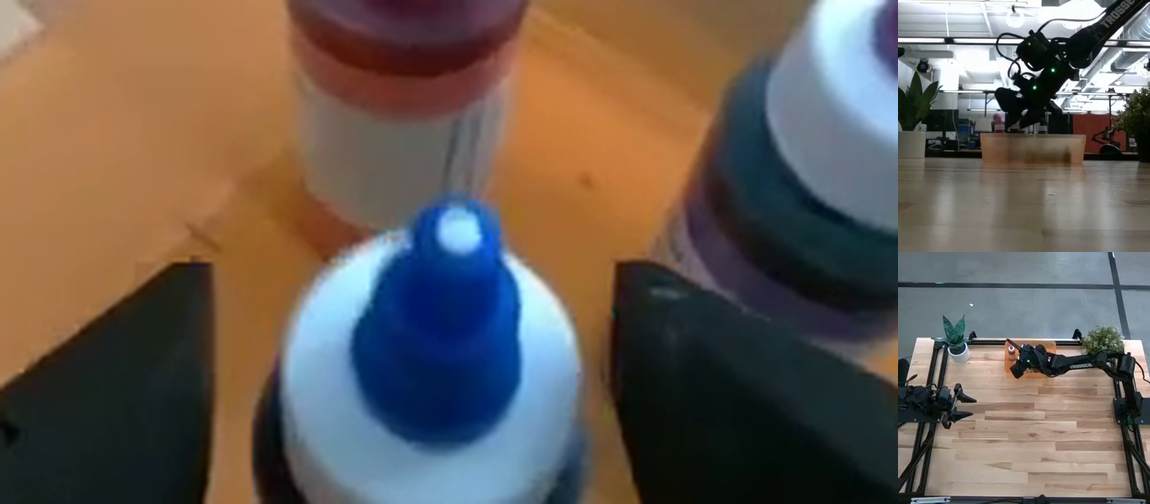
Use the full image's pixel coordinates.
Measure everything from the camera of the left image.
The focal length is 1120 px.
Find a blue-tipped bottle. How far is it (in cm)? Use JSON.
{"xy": [429, 396], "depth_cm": 9.6}
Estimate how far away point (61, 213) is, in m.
0.207
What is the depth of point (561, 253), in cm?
20.6
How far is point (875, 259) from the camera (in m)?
0.127
